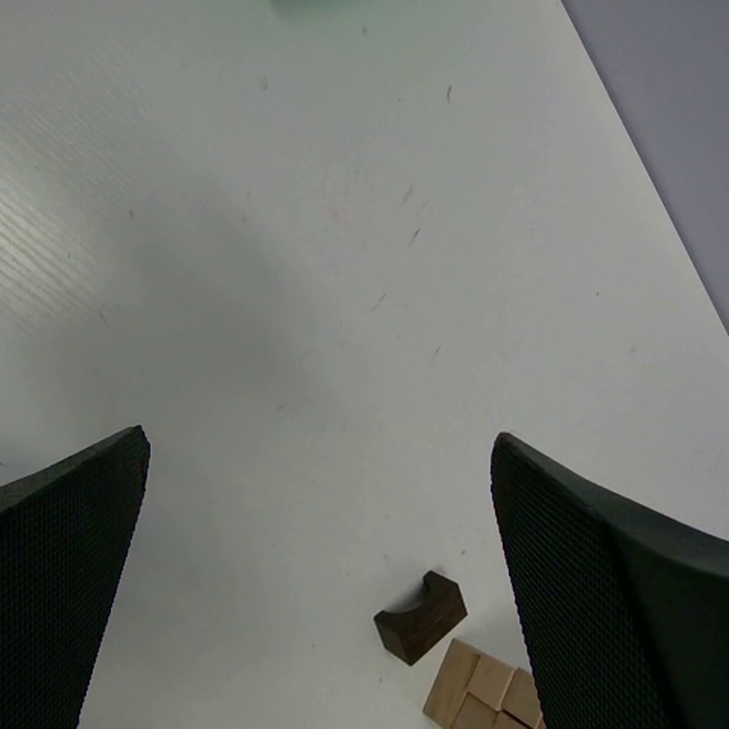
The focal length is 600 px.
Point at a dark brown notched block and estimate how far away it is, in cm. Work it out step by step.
Pixel: (410, 631)
Edges: (386, 647), (456, 584)
Apparent size = √((456 − 386)² + (647 − 584)²) = 94 px
Actual size ≈ 6.6 cm
Distance from the camera = focal length × actual size ÷ apparent size = 600 × 6.6 ÷ 94 = 42.1 cm
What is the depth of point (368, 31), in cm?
39.4
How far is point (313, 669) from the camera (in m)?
0.397
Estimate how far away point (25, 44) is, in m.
0.284
